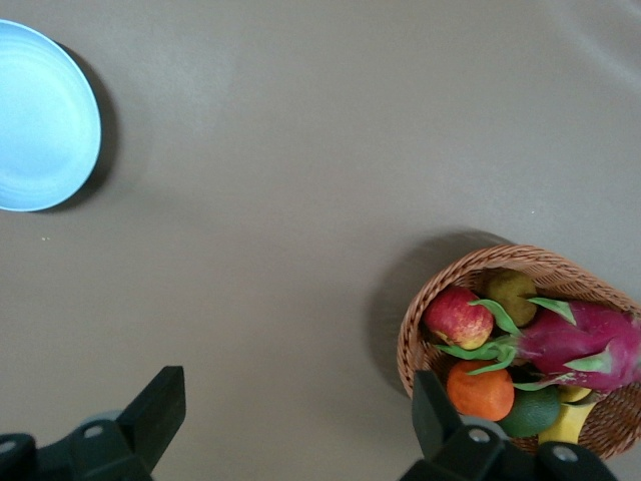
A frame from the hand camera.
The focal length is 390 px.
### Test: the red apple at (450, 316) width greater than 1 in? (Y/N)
Y

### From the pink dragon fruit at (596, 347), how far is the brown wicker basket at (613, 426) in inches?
about 6.5 in

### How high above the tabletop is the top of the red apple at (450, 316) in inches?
about 3.5 in

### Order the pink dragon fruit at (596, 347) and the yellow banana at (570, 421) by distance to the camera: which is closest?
the pink dragon fruit

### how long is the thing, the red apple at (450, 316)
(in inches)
about 2.7 in

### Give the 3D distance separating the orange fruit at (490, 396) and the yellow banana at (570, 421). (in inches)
about 4.8 in

